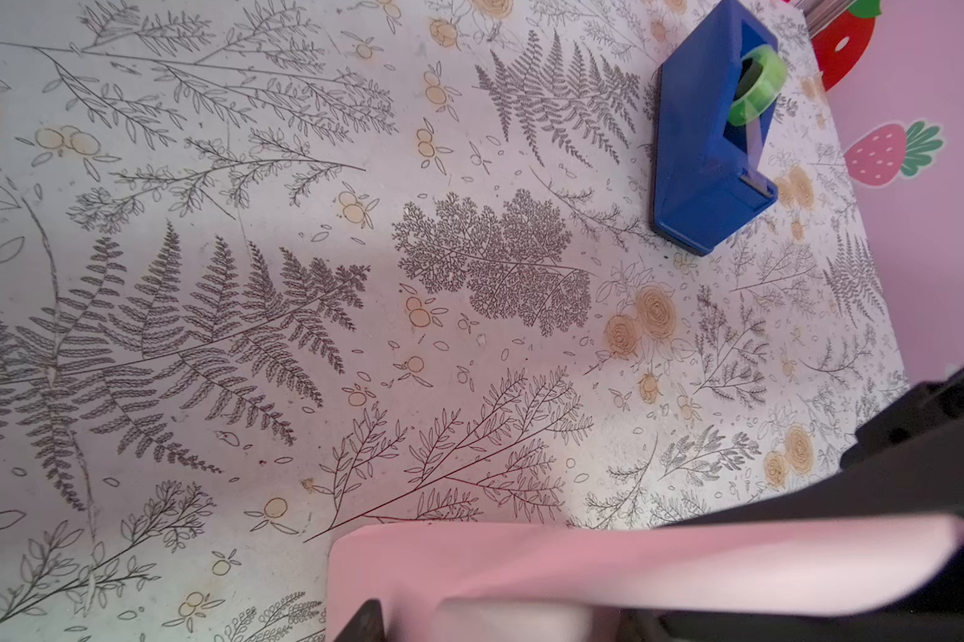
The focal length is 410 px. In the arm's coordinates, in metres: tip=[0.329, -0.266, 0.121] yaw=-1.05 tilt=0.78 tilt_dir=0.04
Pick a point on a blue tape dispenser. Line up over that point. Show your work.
Blue tape dispenser: pixel (723, 76)
Where the gripper would land: (498, 624)
Error right in the picture ~ 0.199 m
Error up in the picture ~ 0.285 m
Picture right, in the arm's axes = (cos(yaw), sin(yaw)) = (cos(-1.05), sin(-1.05)) = (0.498, -0.867)
Picture up, in the arm's axes = (-sin(yaw), cos(yaw)) = (0.867, 0.498)
Move = error right * picture right + error up * picture up = 0.199 * (0.498, -0.867) + 0.285 * (0.867, 0.498) = (0.346, -0.031) m
Goal = tip + move = (0.329, -0.266) + (0.346, -0.031) = (0.675, -0.297) m
Length of the move = sqrt(0.346**2 + (-0.031)**2) = 0.347 m
Lined up before moving (within 0.02 m)? 0.347 >= 0.02, so no
